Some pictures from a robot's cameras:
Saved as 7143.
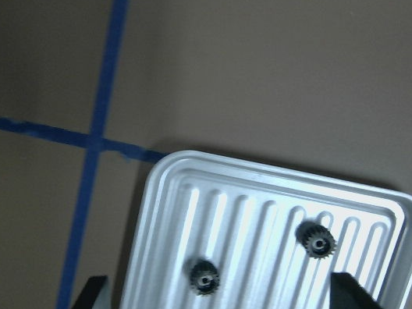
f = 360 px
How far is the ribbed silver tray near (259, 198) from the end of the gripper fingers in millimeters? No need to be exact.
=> 102
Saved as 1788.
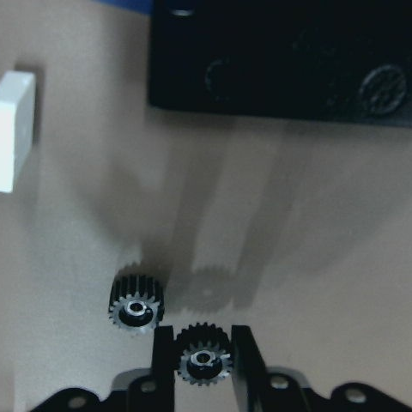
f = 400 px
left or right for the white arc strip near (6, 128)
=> left
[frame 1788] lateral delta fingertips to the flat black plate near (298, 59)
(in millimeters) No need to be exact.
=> 22 to the right
